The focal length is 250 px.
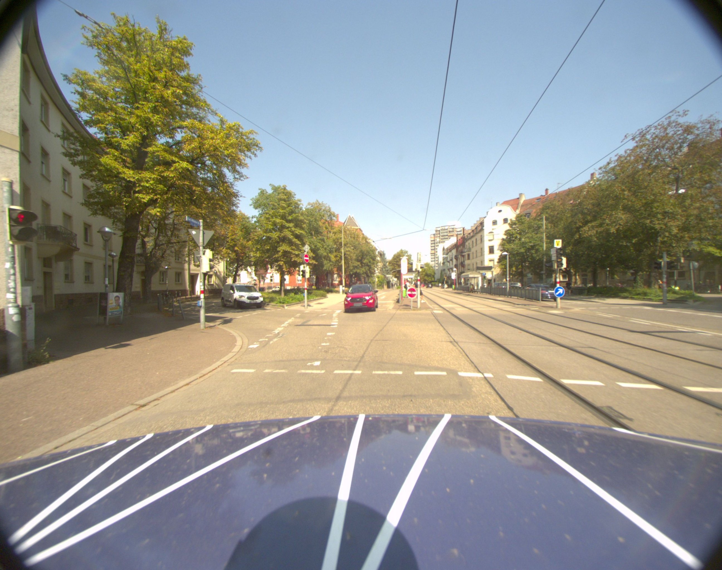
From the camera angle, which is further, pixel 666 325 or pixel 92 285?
pixel 92 285

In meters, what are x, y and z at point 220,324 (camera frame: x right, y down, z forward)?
(-6.67, 1.73, 11.88)

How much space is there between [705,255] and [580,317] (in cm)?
3454

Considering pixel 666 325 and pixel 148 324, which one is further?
pixel 148 324

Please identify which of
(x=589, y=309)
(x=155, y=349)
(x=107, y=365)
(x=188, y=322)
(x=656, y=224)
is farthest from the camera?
(x=656, y=224)

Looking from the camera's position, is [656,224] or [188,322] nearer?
[188,322]

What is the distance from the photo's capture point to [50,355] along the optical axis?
19.2ft

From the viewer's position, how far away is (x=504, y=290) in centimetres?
2423

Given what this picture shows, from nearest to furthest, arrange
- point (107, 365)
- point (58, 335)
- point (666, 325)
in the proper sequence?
1. point (107, 365)
2. point (58, 335)
3. point (666, 325)

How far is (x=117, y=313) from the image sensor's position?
31.6 feet

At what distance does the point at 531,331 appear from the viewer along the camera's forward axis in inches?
334

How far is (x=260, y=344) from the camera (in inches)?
307

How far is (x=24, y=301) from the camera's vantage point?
186 inches

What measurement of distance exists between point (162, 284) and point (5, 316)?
33.5m

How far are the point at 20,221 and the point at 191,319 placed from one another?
34.8ft

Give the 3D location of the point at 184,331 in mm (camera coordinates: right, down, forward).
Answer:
(-6789, 1683, 9684)

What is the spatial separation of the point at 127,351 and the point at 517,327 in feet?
39.4

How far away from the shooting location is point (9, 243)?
418 cm

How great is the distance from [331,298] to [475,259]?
2297 inches

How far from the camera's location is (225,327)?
1121cm

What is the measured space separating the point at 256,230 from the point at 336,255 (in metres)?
22.4

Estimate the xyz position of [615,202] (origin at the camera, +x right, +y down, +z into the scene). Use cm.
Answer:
(1990, -669, 1997)

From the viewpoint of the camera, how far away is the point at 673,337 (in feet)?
23.5
